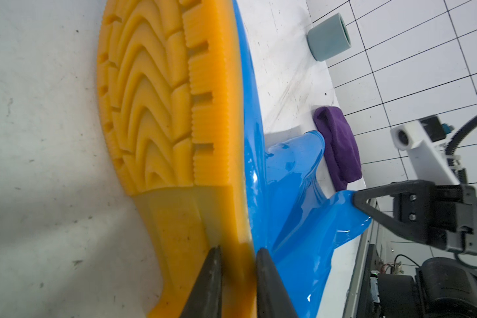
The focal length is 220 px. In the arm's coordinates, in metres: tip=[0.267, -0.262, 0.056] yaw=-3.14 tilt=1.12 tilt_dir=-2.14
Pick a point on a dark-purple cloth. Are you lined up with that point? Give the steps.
Dark-purple cloth: at (332, 126)
Going straight down, the gripper lands at: (166, 250)
Offset right in the picture ≈ 0.296 m
Offset up in the picture ≈ 0.161 m
Picture right, in the arm's axes = (cos(yaw), sin(yaw)) = (cos(-3.14), sin(-3.14)) = (-1.000, -0.002)
Picture up, in the arm's axes = (-sin(yaw), cos(yaw)) = (0.002, -1.000)
Move = offset right * picture right + offset up * picture up = 0.296 * (-1.000, -0.002) + 0.161 * (0.002, -1.000) = (-0.296, -0.162) m
New position = tip + move = (0.267, -0.262) + (-0.296, -0.162) = (-0.029, -0.424) m
Length of the move = sqrt((-0.296)^2 + (-0.162)^2) = 0.337 m
Lined up (within 0.02 m)? 0.337 >= 0.02, so no
